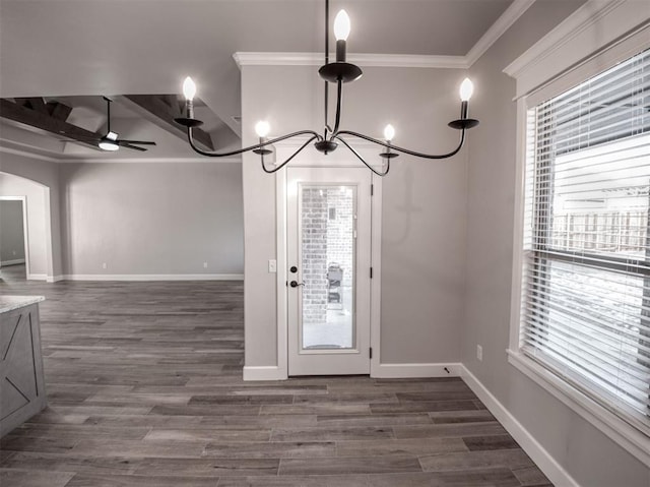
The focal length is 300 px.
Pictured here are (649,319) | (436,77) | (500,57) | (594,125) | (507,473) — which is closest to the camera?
(649,319)

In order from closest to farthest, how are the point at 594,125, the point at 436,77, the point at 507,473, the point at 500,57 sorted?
the point at 594,125 → the point at 507,473 → the point at 500,57 → the point at 436,77

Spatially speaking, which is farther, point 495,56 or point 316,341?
point 316,341

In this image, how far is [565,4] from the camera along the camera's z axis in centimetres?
164

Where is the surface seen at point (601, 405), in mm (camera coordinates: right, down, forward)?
(1323, 772, 1442)

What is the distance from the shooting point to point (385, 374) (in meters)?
2.83

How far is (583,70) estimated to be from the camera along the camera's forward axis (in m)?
1.52

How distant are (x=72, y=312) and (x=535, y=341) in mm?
6251

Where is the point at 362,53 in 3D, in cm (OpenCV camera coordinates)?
(32, -163, 259)

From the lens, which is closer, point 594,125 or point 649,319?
point 649,319

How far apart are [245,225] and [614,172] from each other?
2.43 meters

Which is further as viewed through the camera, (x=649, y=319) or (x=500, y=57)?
(x=500, y=57)

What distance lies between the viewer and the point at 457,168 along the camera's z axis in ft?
8.92

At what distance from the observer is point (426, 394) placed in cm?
257

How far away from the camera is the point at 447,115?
107 inches

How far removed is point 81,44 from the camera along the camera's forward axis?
2.49 metres

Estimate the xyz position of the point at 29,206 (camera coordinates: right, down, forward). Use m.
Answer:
(-7.30, -0.91, 7.47)

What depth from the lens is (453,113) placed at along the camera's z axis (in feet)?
8.94

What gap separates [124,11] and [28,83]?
215 centimetres

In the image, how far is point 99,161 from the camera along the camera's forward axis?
7.21 meters

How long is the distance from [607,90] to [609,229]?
2.16 feet

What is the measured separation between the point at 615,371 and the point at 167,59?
3.77 metres

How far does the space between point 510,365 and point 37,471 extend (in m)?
3.10
